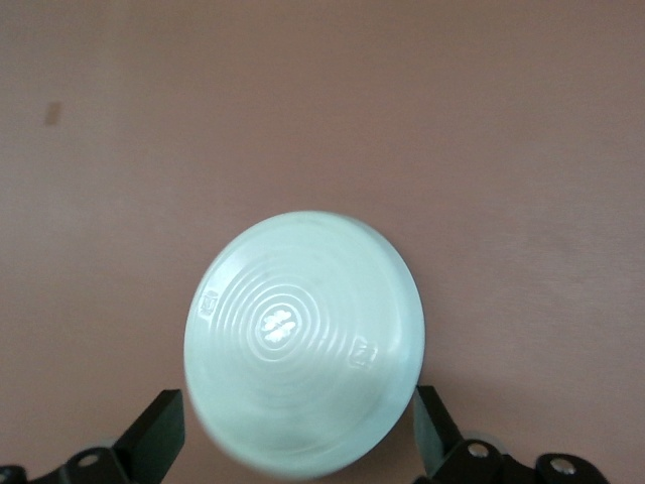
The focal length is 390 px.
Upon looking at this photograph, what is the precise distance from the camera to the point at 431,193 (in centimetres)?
27.4

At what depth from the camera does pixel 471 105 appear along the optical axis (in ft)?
0.908

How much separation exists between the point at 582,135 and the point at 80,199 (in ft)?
1.476

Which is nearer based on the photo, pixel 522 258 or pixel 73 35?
pixel 522 258

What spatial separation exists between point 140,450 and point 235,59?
13.56 inches

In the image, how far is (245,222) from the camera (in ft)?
1.071

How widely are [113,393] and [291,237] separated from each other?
0.720 ft

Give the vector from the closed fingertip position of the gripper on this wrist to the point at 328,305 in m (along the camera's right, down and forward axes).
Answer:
(0.012, -0.025, 0.088)

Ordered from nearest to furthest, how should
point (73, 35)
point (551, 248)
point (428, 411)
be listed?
point (428, 411)
point (551, 248)
point (73, 35)

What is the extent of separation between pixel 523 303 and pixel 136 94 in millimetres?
409

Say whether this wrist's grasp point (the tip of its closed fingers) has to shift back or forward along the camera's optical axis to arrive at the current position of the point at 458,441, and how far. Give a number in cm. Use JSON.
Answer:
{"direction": "back", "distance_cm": 5.1}

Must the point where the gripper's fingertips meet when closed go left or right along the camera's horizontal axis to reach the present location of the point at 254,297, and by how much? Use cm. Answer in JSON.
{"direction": "left", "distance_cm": 4.0}

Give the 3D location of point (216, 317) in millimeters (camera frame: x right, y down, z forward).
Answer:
(-81, 52, 288)

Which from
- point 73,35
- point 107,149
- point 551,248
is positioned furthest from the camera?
point 73,35

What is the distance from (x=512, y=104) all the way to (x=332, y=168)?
13.5cm

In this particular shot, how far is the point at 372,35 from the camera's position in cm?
31.7

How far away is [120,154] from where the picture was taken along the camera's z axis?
15.59 inches

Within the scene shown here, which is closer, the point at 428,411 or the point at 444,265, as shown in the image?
the point at 428,411

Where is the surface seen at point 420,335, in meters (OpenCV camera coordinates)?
(0.056, 0.053, 0.231)

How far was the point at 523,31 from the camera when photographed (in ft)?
0.897

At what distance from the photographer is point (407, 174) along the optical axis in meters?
0.283

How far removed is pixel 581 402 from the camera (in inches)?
8.68

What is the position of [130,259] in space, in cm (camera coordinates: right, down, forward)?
(-18.3, 1.2, 36.4)

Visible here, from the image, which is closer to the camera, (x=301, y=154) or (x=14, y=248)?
(x=301, y=154)

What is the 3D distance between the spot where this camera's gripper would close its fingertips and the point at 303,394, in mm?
87

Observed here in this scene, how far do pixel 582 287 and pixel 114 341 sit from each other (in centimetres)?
37.1

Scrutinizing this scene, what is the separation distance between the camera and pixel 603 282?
0.747ft
